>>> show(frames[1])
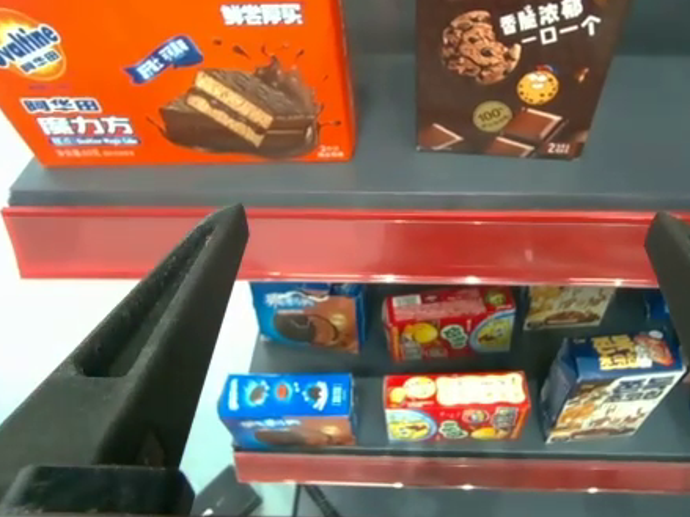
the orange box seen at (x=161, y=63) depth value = 19.7 centimeters.
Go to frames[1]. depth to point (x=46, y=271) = 24.8 centimeters.
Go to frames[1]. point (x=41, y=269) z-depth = 24.8 centimeters.
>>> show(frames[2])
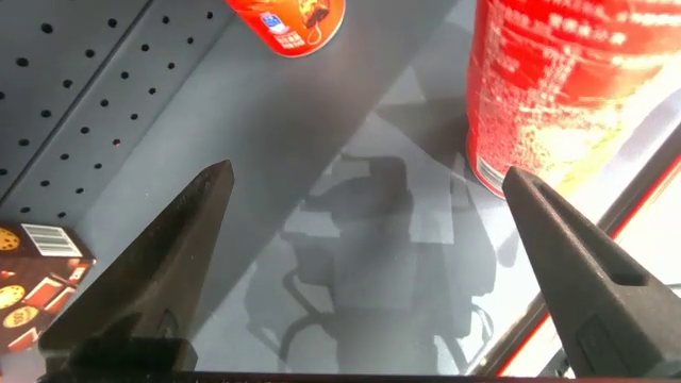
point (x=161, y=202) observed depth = 26.2 centimeters.
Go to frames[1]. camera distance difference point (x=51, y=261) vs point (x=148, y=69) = 4.3 centimeters.
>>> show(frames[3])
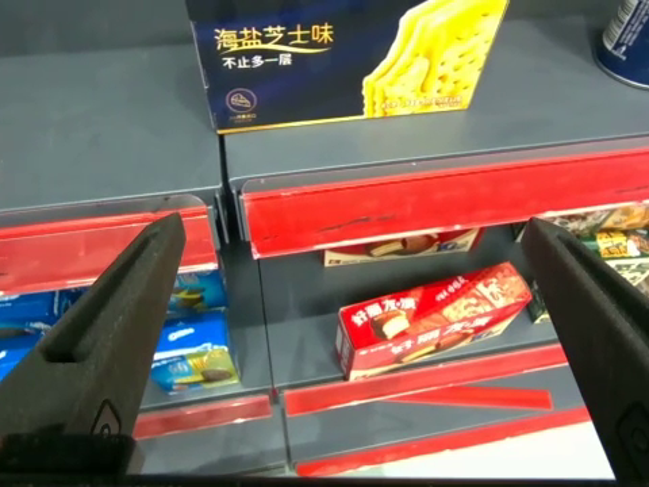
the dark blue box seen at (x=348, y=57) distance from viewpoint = 21.1 centimeters.
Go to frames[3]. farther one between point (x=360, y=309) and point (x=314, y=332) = Point (x=314, y=332).
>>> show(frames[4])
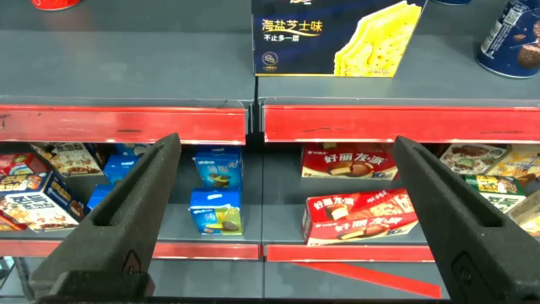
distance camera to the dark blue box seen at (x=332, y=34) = 24.7 centimeters.
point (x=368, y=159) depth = 60.2 centimeters.
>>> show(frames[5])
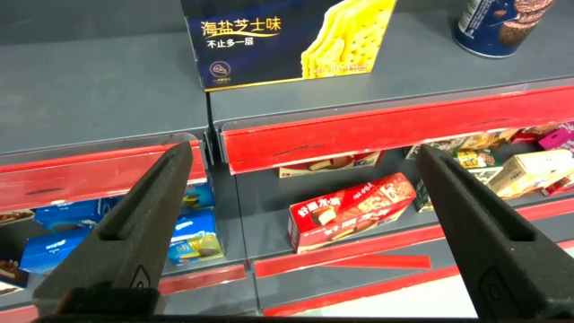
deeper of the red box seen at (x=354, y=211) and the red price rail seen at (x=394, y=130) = The red box.
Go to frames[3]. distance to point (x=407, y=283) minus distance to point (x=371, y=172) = 38.9 centimeters.
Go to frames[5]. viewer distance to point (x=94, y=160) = 20.8 centimeters.
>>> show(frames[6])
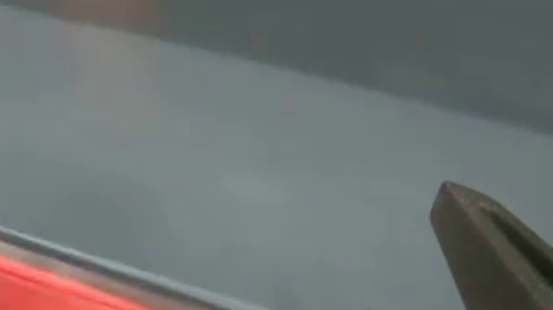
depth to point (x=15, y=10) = 28.6 centimeters.
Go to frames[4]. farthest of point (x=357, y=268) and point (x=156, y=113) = Point (x=357, y=268).
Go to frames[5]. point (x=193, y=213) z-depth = 46.2 centimeters.
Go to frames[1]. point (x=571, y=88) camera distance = 19.0 centimeters.
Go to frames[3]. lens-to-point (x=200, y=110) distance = 24.9 centimeters.
